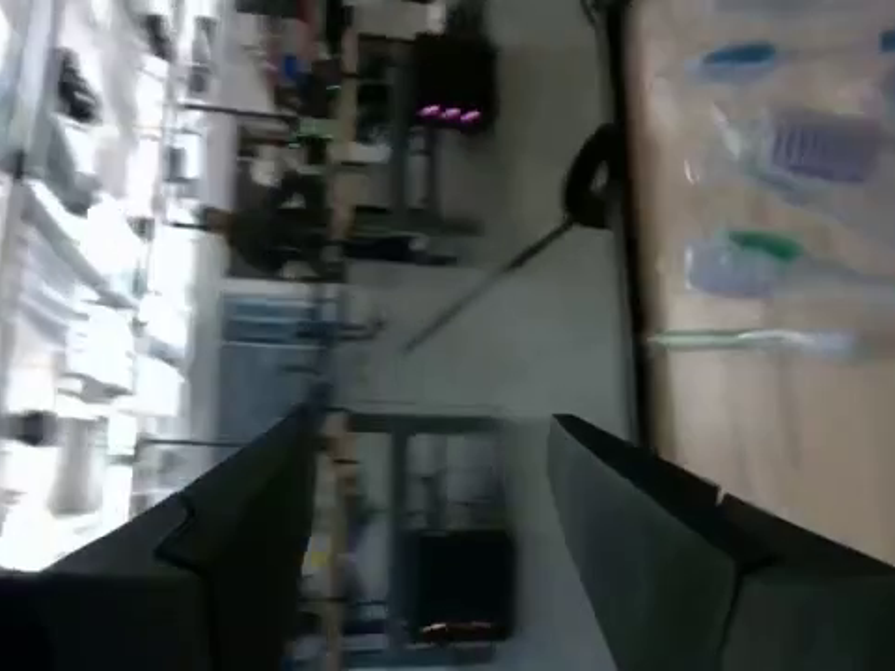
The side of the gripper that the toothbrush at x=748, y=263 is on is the right.
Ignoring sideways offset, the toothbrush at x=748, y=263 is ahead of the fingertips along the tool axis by 0.33 metres.
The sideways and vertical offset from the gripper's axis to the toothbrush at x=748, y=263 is 0.25 metres right and 0.04 metres down.
